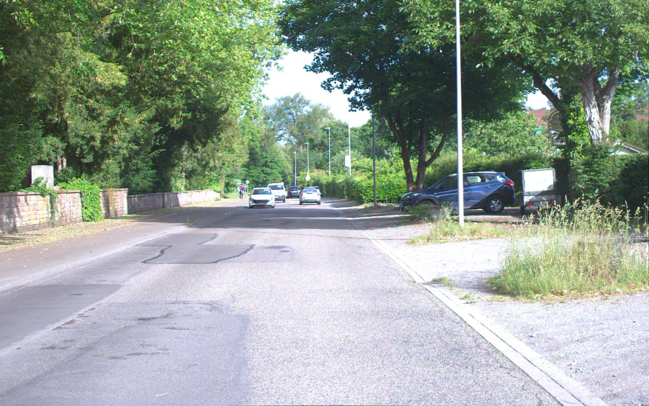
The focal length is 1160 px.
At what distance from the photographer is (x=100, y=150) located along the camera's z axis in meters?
49.3

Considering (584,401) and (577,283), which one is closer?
(584,401)

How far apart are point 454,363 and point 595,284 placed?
489 centimetres

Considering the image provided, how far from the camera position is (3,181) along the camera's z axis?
1357 inches

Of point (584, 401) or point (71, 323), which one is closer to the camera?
point (584, 401)

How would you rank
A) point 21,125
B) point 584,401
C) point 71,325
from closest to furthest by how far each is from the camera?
point 584,401, point 71,325, point 21,125

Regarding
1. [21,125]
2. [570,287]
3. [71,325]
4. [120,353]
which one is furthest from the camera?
[21,125]

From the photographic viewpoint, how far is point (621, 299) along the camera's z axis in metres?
13.3

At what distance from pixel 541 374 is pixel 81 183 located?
39.9 m

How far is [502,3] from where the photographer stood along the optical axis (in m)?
31.0

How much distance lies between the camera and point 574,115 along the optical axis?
142 feet

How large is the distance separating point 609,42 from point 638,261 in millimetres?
16446

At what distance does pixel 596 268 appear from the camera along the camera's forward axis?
14717 millimetres

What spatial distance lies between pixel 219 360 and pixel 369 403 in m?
2.19

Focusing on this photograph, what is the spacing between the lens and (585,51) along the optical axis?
3190 centimetres

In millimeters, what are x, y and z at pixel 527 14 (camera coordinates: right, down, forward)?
(5467, -4894, 30922)

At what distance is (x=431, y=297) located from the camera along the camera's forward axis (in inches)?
600

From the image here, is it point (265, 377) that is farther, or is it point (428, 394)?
point (265, 377)

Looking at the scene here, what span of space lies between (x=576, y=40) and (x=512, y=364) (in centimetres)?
2335

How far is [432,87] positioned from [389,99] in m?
5.46

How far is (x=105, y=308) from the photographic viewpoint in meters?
14.0

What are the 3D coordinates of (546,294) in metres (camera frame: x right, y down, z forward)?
(2.73, 1.16, 14.11)

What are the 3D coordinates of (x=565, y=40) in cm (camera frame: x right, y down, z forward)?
(641, -416, 3059)
